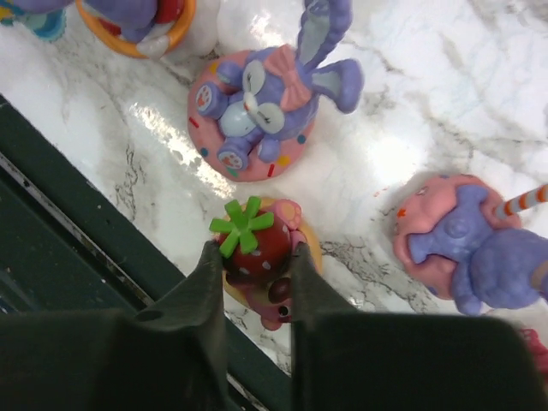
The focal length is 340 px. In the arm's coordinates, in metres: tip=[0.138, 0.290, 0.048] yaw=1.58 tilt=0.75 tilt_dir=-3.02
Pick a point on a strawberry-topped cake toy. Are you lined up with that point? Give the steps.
Strawberry-topped cake toy: at (259, 235)
Spot straight below the gripper: (262, 251)
Error right in the image ≈ 0.001 m
Error up in the image ≈ 0.011 m
Image right, in the arm's axes = (cos(yaw), sin(yaw)) = (cos(1.58), sin(1.58)) = (-0.009, 1.000)
Image up, in the arm's axes = (-sin(yaw), cos(yaw)) = (-1.000, -0.009)
Move = error right · image right + error up · image up = 0.001 · (-0.009, 1.000) + 0.011 · (-1.000, -0.009) = (-0.011, 0.001) m
New position = tip + move = (0.138, 0.290) + (-0.011, 0.001) = (0.127, 0.291) m
Distance to move = √((-0.011)² + 0.001²) = 0.011 m
Lined up (within 0.02 m)? 0.011 < 0.02, so yes
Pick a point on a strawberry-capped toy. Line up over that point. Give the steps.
Strawberry-capped toy: at (143, 29)
Spot straight below the gripper: (262, 251)
Error right in the image ≈ -0.041 m
Error up in the image ≈ 0.089 m
Image right, in the arm's axes = (cos(yaw), sin(yaw)) = (cos(1.58), sin(1.58)) = (-0.009, 1.000)
Image up, in the arm's axes = (-sin(yaw), cos(yaw)) = (-1.000, -0.009)
Move = error right · image right + error up · image up = -0.041 · (-0.009, 1.000) + 0.089 · (-1.000, -0.009) = (-0.089, -0.042) m
New position = tip + move = (0.138, 0.290) + (-0.089, -0.042) = (0.049, 0.248) m
Distance to move = √((-0.089)² + (-0.042)²) = 0.098 m
Lined up before the move (within 0.02 m)? 0.098 ≥ 0.02, so no
